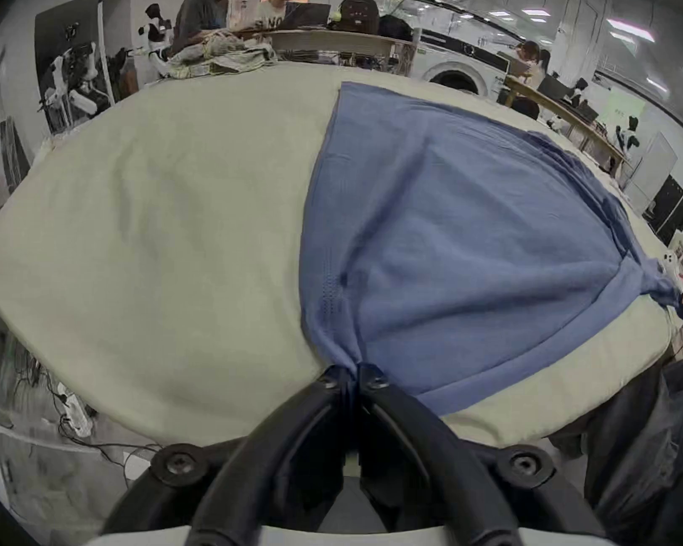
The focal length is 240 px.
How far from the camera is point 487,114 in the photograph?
1.518ft

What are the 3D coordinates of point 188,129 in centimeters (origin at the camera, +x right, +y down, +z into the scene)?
(-18.9, -17.2, 21.8)

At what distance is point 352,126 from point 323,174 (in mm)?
105

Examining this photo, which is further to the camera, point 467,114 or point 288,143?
point 467,114

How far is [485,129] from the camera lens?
0.31 metres

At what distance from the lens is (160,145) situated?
7.68 inches

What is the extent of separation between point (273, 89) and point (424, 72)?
1.20 m

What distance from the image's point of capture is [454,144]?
0.806 ft

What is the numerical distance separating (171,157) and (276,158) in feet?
0.38

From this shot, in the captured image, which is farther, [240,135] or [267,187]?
[240,135]

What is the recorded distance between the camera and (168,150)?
0.623 feet

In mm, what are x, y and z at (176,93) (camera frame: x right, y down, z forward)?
(-371, -388, 342)

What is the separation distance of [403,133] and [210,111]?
0.27 metres

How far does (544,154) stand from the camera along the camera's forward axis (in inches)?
11.66

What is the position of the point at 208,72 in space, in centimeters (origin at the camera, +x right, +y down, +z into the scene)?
(-38.8, -56.3, 45.1)

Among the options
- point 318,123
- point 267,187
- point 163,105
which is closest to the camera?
point 267,187

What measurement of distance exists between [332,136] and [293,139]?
4.1cm

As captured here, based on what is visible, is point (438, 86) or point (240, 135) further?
point (438, 86)

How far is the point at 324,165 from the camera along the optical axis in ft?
0.63

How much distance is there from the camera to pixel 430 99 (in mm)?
413

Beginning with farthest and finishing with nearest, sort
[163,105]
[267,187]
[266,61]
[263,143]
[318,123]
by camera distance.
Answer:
[266,61], [163,105], [318,123], [263,143], [267,187]

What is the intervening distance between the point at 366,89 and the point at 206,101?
27.7cm

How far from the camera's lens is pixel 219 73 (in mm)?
452
